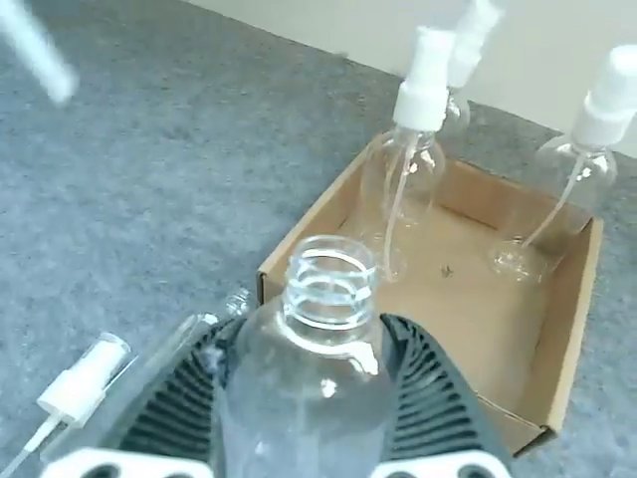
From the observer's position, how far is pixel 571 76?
0.382 metres

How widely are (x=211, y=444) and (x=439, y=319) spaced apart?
0.659 feet

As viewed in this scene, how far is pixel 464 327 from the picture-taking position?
262 millimetres

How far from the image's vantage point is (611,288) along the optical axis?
0.293 meters

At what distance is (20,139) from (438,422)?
377 mm

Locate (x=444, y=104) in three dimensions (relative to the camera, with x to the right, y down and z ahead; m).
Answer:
(0.049, -0.058, 0.192)

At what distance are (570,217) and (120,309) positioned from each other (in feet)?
0.864

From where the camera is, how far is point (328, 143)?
0.370 m

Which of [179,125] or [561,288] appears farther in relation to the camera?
[179,125]

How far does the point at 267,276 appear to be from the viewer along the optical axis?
22.5 centimetres

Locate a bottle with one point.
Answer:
(200,330)

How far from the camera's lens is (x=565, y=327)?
22.9 cm

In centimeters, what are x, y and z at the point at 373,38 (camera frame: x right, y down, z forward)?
(4.3, -19.8, 44.5)

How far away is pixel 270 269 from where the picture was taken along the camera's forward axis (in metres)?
0.226

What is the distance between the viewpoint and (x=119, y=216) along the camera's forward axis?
0.298m

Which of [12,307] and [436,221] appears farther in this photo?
[436,221]

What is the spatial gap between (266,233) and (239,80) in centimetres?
19.5

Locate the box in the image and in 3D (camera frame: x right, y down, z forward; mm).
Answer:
(576, 300), at (128, 32, 234)

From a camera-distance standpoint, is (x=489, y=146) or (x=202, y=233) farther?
(x=489, y=146)
